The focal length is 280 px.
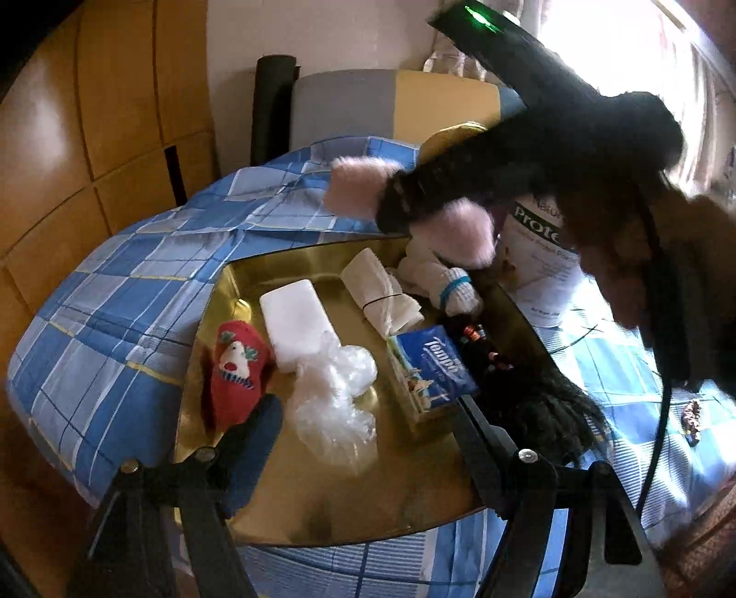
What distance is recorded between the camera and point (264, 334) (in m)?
0.275

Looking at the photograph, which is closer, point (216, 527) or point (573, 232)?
point (216, 527)

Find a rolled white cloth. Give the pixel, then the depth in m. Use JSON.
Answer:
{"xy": [381, 294], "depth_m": 0.272}

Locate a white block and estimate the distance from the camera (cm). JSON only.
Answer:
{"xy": [296, 315], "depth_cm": 26.0}

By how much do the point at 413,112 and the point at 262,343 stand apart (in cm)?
92.5

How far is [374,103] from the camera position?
2.477 feet

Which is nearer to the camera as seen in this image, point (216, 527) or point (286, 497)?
point (216, 527)

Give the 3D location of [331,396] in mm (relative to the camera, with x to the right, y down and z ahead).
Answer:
(-23, 51, 187)

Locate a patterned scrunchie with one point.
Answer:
[692, 421]

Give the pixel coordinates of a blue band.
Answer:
(445, 294)

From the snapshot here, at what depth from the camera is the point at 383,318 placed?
9.79 inches

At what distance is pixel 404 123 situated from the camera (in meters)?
0.780

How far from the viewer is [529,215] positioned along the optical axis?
0.232 meters

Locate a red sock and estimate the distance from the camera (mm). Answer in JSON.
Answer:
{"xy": [237, 373], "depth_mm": 202}

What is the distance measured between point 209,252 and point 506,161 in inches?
17.15

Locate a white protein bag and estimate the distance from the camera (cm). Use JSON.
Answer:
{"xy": [538, 257], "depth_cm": 24.3}

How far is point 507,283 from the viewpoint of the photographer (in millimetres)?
288

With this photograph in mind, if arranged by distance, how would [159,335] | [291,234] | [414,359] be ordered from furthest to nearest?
1. [291,234]
2. [159,335]
3. [414,359]

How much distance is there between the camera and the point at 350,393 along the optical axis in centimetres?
19.6

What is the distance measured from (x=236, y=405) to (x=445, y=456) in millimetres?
162

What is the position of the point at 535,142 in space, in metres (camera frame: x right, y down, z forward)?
(0.053, -0.056, 0.063)

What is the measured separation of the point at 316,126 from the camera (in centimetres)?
81.4

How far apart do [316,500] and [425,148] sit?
17.20 inches
